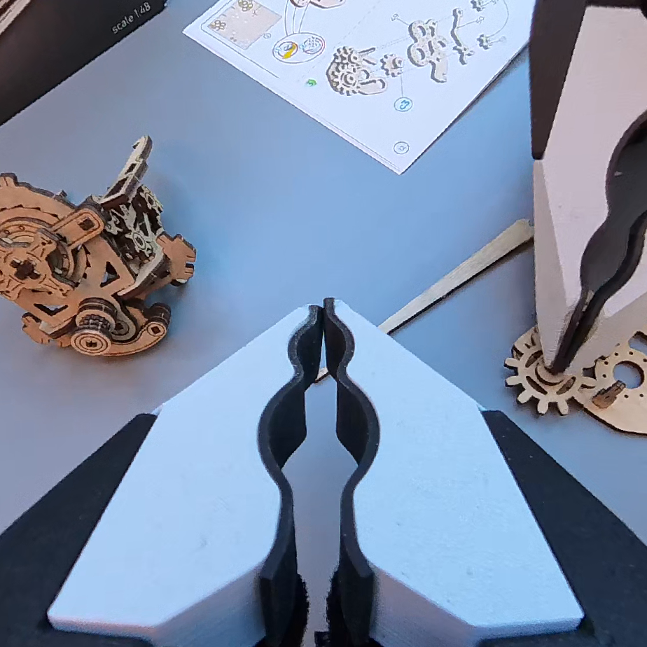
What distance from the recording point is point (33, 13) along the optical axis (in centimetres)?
25.7

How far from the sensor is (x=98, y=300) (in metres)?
0.20

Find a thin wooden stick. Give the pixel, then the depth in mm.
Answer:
[456, 276], 215 mm

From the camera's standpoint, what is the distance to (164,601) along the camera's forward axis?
0.212 feet

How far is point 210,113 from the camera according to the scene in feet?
0.88

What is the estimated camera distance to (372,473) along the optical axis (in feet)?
0.27

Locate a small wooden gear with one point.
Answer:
(539, 385)

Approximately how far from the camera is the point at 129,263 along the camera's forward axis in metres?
0.20

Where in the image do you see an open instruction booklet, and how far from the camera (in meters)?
(390, 7), 0.280 meters

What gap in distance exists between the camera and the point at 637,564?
68 millimetres

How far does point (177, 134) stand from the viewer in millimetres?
264

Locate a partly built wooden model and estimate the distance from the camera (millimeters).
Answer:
[70,262], 184 millimeters
